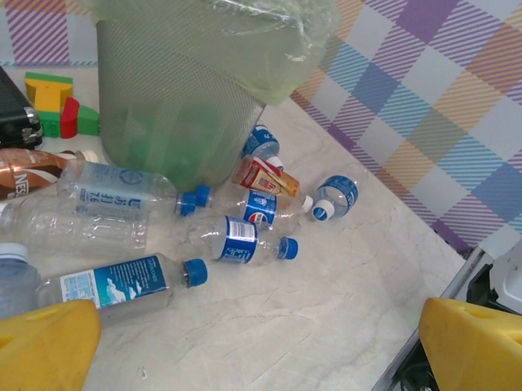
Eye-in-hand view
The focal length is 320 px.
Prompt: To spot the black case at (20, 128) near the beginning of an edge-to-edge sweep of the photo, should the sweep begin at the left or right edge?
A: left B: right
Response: A

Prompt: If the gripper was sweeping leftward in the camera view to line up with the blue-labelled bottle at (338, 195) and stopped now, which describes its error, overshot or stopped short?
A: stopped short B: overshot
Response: B

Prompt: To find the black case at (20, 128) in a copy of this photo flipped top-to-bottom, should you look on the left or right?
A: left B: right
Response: A

